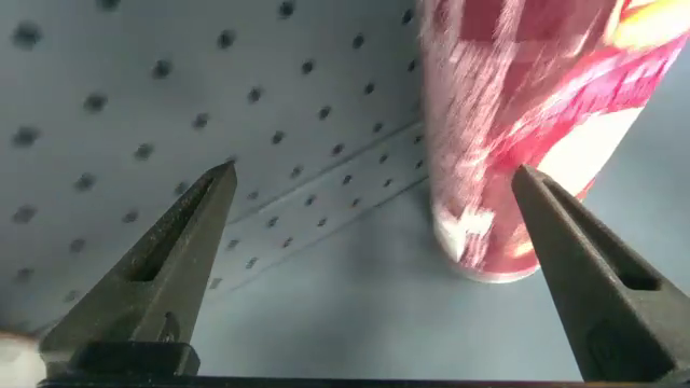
**Camera distance of the spot at pixel 234,42? Tell me briefly.**
Roughly 12.5 cm.

**What's the 3D distance the spot at pixel 234,42 to the spot at pixel 109,79? Tell me briefly.**
Around 4.2 cm, point to point.

**depth from camera for the spot at pixel 109,79
Tell me briefly.**
Roughly 11.3 cm.

